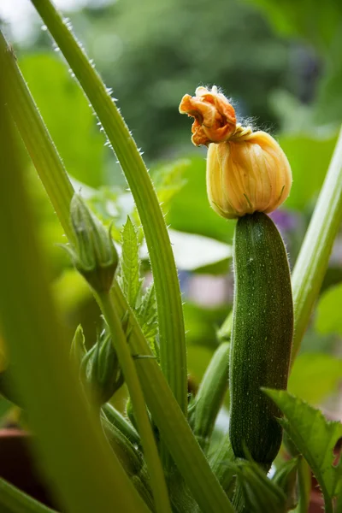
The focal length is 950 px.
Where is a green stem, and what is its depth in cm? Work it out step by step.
Position in the image: (210, 395)
Endpoints: (200, 444), (225, 342)
Apparent size = √((225 - 200)² + (444 - 342)²) = 105 px
True size ≈ 5.9 cm
Distance from the camera = focal length × true size / apparent size = 950 × 5.9 / 105 = 53.4 cm
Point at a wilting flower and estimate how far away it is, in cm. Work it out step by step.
Position in the image: (236, 158)
Endpoints: (197, 90), (270, 211)
Apparent size = √((270 - 197)² + (211 - 90)²) = 141 px
True size ≈ 7.3 cm
Distance from the camera = focal length × true size / apparent size = 950 × 7.3 / 141 = 49.2 cm
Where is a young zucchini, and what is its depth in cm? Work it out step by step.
Position in the image: (258, 337)
Endpoints: (255, 460), (262, 214)
Apparent size = √((262 - 255)² + (460 - 214)²) = 246 px
True size ≈ 12.6 cm
Distance from the camera = focal length × true size / apparent size = 950 × 12.6 / 246 = 48.7 cm
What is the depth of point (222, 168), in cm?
48.8
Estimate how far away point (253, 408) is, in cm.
48.4
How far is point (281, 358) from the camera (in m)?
0.49
